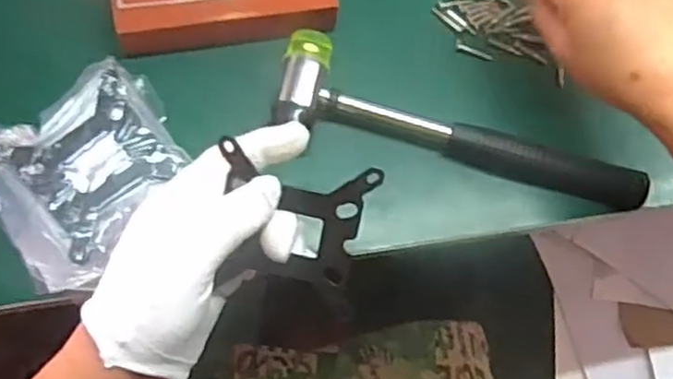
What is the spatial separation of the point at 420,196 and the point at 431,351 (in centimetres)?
17.7

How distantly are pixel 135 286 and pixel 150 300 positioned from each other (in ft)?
0.047

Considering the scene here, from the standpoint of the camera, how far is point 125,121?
430 millimetres

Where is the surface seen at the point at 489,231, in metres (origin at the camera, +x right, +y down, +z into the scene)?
(0.099, 0.027, 0.456)

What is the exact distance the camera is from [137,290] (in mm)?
342

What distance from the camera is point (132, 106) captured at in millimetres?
434

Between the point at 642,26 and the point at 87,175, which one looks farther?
the point at 87,175

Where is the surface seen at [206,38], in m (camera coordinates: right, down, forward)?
(-0.081, -0.094, 0.443)

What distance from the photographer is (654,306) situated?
2.940 ft

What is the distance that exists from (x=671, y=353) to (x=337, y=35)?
26.68 inches

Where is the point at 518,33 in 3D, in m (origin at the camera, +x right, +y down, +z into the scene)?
(0.125, -0.107, 0.485)

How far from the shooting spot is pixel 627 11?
379mm

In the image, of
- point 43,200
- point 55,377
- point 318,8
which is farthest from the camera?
point 318,8

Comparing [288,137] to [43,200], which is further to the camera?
[43,200]

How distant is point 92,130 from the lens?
42.8 cm

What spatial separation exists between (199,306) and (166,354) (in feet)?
0.091

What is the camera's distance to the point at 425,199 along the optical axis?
1.505ft

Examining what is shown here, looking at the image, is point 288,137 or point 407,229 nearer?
point 288,137

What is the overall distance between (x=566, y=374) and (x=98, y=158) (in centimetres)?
72.2

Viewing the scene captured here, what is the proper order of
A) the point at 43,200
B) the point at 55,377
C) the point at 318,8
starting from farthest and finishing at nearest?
1. the point at 318,8
2. the point at 43,200
3. the point at 55,377

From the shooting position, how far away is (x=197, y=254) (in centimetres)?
34.7

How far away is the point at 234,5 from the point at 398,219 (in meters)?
0.169

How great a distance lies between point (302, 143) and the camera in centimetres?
37.9
